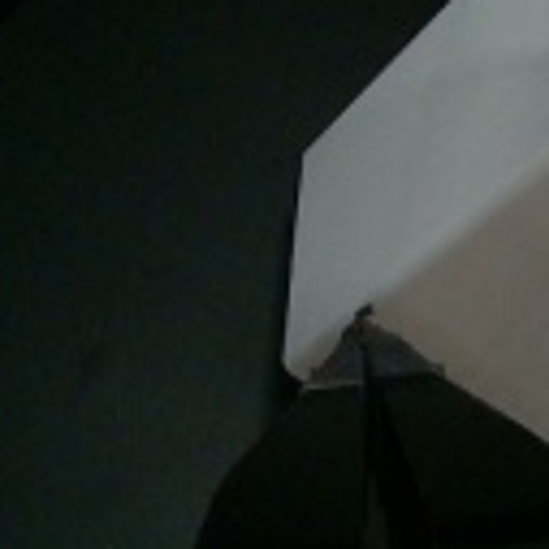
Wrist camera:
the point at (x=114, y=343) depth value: 247 mm
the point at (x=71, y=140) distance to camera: 284 mm
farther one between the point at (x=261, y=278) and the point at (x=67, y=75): the point at (x=67, y=75)
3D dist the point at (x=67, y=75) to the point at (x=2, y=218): 60 mm
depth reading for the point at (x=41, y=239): 264 mm
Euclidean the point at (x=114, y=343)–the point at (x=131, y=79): 98 mm
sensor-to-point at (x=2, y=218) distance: 267 mm
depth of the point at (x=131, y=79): 300 mm
